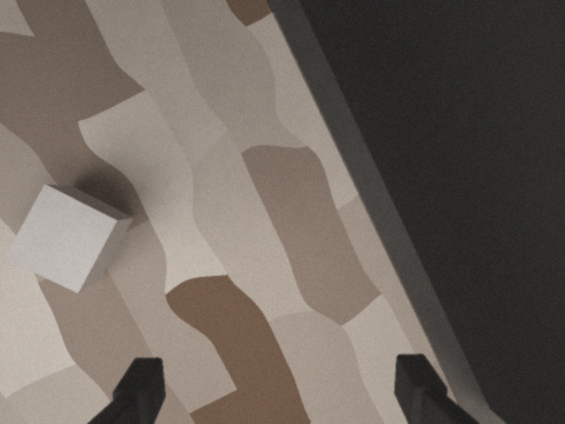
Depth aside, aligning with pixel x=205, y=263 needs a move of 5.2 cm to the left and 0.2 cm up.
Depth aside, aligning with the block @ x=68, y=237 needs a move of 12.4 cm to the left and 3.1 cm up.
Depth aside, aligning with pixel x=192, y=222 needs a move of 6.0 cm to the left and 3.1 cm up.
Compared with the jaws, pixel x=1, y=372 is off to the left.
